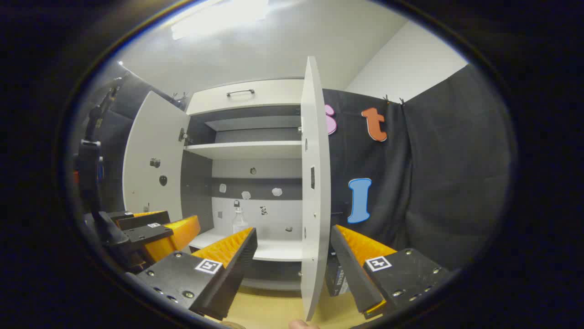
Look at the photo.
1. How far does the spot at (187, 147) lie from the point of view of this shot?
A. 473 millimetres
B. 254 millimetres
A
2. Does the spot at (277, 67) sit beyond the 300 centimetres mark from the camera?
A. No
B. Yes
A
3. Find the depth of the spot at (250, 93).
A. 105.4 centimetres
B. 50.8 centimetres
B
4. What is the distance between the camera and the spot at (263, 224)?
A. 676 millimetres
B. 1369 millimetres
A
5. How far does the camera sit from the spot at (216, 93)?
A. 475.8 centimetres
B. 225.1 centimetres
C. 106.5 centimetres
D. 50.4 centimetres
D
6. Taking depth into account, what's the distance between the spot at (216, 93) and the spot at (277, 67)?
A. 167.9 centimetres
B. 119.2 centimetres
A
